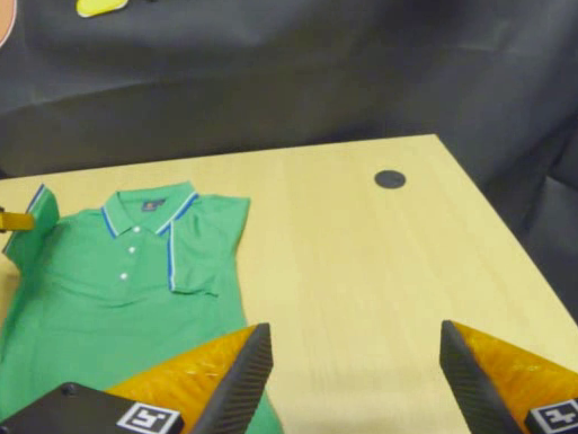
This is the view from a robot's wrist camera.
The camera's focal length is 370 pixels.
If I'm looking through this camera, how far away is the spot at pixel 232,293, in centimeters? Its depth is about 43.4 cm.
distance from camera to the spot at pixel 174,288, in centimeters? It's about 44.1 cm away.
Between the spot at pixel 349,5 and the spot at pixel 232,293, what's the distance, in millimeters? Around 536 mm.
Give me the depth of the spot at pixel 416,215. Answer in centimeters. The depth is 50.8 cm.
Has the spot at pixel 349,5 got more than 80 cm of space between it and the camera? nope
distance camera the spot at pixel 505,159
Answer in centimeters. I'd say 72.5 cm.
